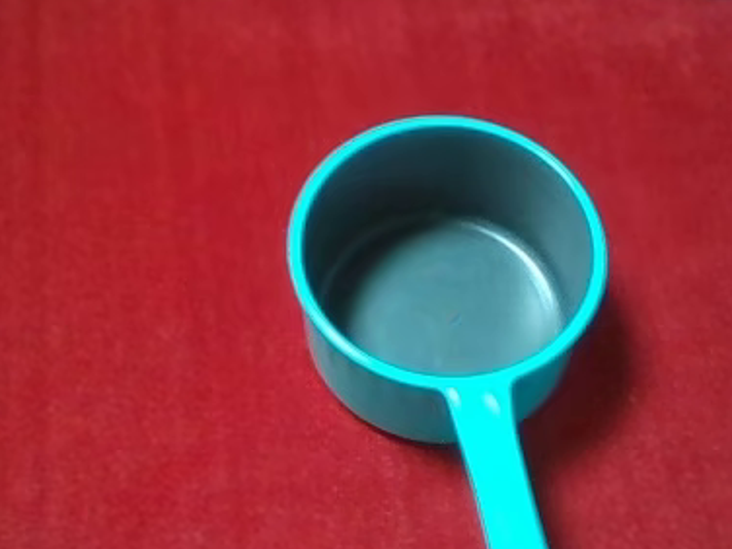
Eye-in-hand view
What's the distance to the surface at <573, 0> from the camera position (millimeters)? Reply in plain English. The z-distance from the camera to the surface at <573, 0> is 573 mm.
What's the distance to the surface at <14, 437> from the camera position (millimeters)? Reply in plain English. The z-distance from the camera to the surface at <14, 437> is 446 mm.
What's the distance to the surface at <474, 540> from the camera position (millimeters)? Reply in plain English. The z-distance from the camera to the surface at <474, 540> is 429 mm.
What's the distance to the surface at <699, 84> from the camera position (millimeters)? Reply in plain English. The z-distance from the camera to the surface at <699, 84> is 546 mm.
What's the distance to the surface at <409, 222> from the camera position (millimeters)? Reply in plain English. The z-distance from the camera to the surface at <409, 222> is 487 mm.
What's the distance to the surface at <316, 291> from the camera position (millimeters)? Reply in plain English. The z-distance from the camera to the surface at <316, 291> is 457 mm.
